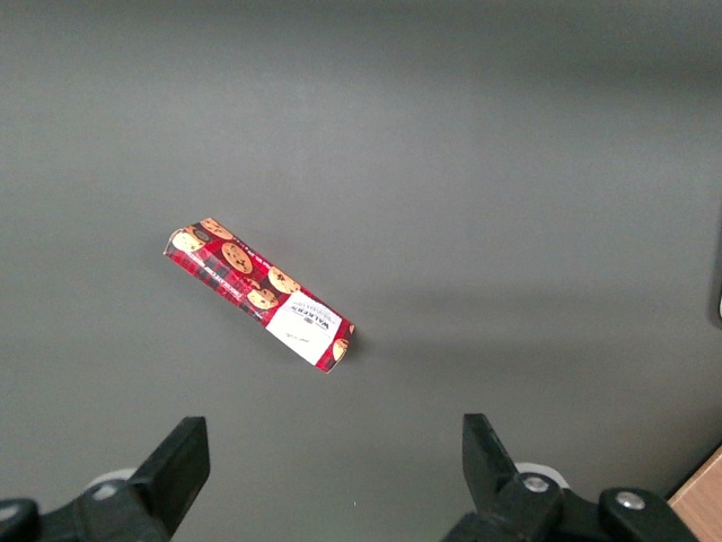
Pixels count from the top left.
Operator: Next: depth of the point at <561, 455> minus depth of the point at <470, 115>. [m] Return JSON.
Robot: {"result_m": 0.108}
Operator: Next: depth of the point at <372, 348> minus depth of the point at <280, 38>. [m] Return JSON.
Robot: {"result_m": 0.076}
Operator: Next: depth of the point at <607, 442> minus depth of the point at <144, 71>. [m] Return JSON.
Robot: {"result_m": 0.108}
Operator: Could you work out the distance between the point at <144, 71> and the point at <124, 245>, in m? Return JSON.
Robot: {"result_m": 0.207}
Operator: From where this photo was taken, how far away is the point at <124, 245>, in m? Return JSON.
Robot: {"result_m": 0.540}
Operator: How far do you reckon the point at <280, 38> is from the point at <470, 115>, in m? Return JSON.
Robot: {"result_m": 0.237}
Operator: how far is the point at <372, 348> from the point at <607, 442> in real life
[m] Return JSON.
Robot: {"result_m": 0.360}
